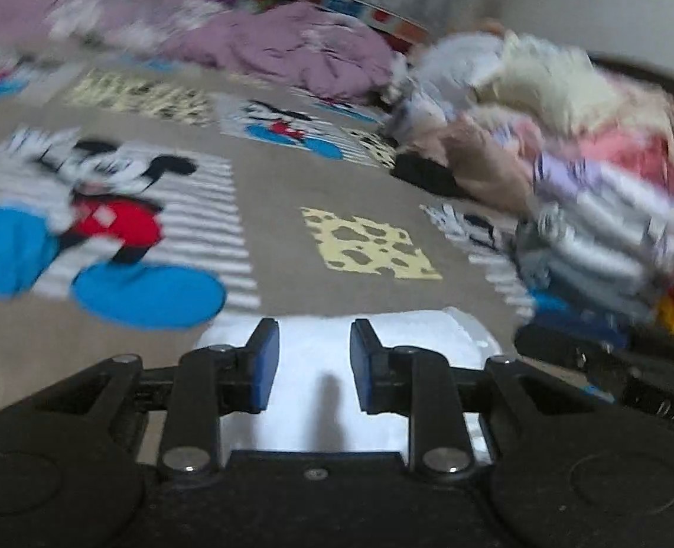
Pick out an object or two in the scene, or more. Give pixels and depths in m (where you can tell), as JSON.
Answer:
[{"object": "white garment", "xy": [315, 373]}, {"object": "brown Mickey Mouse rug", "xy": [256, 225], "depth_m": 0.446}]

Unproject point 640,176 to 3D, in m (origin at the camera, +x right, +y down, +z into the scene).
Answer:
(0.666, -0.192, 0.779)

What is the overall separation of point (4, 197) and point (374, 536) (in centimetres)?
41.5

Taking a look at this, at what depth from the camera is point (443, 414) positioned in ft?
0.252

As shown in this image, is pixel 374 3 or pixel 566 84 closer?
pixel 566 84

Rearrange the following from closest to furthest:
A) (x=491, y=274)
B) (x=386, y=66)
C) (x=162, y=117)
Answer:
(x=491, y=274) → (x=162, y=117) → (x=386, y=66)

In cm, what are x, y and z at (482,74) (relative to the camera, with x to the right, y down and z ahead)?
(37.7, -49.7, 99.2)

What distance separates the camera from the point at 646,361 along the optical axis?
16.8 centimetres

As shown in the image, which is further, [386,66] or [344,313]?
[386,66]

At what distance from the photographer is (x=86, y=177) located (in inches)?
15.71

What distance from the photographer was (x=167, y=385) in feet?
0.298

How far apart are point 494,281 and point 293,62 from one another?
118.1cm

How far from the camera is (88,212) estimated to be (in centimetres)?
34.7

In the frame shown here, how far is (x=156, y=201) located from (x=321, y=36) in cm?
130.8

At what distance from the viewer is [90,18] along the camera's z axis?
1.031 m

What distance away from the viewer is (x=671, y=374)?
0.156m

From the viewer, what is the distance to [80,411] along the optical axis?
0.076 meters

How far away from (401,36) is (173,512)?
201.5 centimetres
